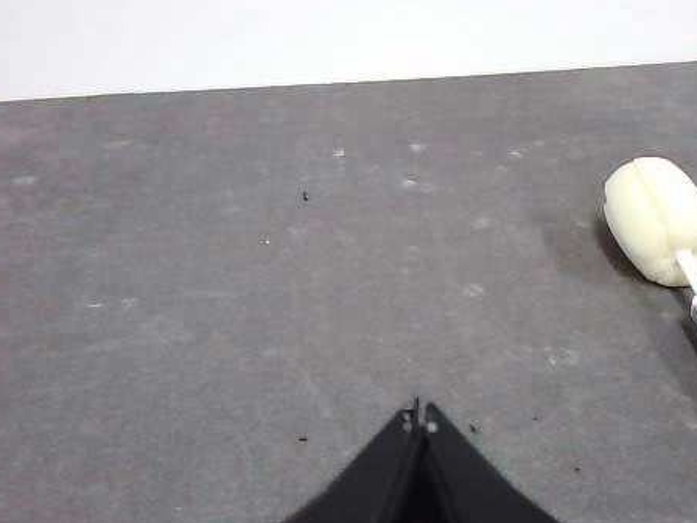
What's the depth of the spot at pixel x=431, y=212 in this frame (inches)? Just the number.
18.6

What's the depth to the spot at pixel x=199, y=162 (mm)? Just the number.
571

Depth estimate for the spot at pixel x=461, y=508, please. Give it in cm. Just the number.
8.9

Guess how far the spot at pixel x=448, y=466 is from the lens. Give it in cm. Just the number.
10.1

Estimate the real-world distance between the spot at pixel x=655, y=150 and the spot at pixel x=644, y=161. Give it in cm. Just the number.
16.9

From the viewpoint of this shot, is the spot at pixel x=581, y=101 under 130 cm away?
yes

